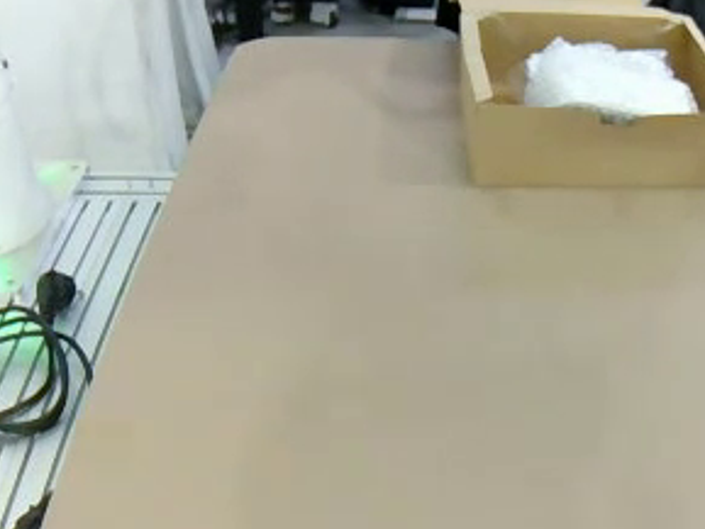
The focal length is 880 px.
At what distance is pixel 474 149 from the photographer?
29.58 inches

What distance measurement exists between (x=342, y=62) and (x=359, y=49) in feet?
0.125

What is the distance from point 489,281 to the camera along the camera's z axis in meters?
0.683

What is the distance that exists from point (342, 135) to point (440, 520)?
43.6cm

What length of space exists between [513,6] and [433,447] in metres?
0.523

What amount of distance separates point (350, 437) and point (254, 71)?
0.511 metres

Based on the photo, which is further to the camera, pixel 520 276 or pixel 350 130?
pixel 350 130

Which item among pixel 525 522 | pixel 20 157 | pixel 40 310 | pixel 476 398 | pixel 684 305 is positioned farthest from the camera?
pixel 20 157

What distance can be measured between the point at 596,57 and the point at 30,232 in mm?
623

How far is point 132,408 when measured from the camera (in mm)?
600

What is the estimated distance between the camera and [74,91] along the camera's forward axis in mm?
1698

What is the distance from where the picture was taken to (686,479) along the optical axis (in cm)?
52.7

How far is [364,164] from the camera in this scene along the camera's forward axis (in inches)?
31.88

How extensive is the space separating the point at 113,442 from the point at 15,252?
431 mm

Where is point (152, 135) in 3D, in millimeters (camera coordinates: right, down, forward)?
(-417, -268, 1804)

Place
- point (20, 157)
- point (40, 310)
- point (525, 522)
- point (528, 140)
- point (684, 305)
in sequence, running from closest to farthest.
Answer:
point (525, 522), point (684, 305), point (528, 140), point (40, 310), point (20, 157)

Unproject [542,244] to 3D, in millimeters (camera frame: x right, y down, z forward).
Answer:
(154, -17, 712)

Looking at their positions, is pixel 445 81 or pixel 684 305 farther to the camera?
pixel 445 81

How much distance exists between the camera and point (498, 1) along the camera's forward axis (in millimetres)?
902

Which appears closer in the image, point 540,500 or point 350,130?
point 540,500

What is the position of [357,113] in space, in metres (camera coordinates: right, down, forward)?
(0.003, -0.150, 0.878)

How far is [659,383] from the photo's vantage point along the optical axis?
23.23 inches

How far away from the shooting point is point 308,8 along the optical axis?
3.094 m
